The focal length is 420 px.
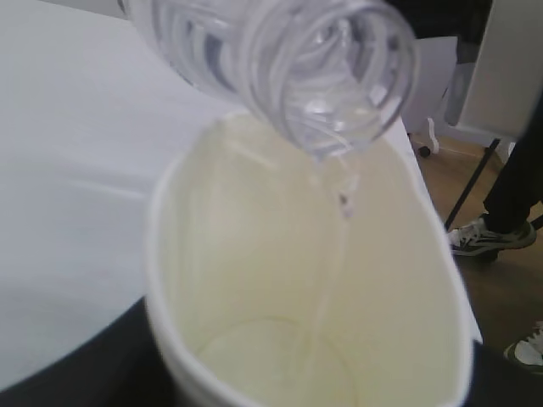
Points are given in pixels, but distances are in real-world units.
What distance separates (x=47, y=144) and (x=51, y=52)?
159 mm

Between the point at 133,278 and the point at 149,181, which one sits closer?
the point at 133,278

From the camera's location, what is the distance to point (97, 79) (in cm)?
38.4

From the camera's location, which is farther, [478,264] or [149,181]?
[478,264]

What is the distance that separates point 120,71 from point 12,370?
30.3cm

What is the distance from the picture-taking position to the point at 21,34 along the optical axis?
421mm

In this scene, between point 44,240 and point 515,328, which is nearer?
point 44,240

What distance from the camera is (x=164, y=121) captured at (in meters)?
0.351

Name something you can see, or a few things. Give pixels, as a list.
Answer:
- cup (314, 322)

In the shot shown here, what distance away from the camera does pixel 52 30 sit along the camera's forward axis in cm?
44.2

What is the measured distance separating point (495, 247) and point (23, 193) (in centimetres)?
147.4

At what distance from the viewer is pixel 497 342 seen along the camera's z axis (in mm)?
1176

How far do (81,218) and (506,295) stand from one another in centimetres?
141.3

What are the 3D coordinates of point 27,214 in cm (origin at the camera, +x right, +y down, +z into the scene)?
(-13.9, 1.4, 24.0)

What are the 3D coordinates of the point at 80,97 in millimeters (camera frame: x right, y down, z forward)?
(-160, -78, 353)

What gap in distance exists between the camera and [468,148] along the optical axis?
2.137 metres

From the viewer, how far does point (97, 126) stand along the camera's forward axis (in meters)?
0.325

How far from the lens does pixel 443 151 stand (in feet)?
6.749
